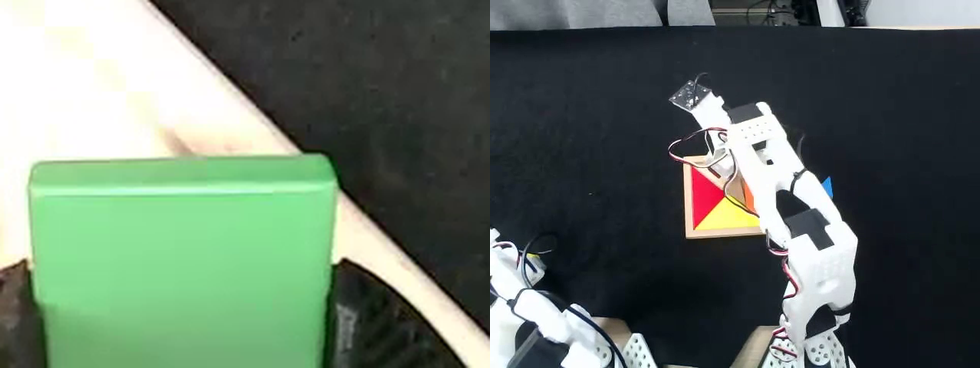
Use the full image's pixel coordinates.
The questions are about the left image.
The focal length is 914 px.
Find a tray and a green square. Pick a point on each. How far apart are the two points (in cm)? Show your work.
Tray: pixel (103, 15), depth: about 12.5 cm
Green square: pixel (179, 271), depth: about 11.7 cm
Difference across the image: about 3.6 cm
Depth difference = 12.5 - 11.7 = 0.8 cm
Total distance = sqrt(difference across the image^2 + depth difference^2) = sqrt(3.6^2 + 0.8^2) = 3.7 cm
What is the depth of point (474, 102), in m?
0.136
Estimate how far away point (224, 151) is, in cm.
13.2
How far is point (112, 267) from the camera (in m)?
0.117
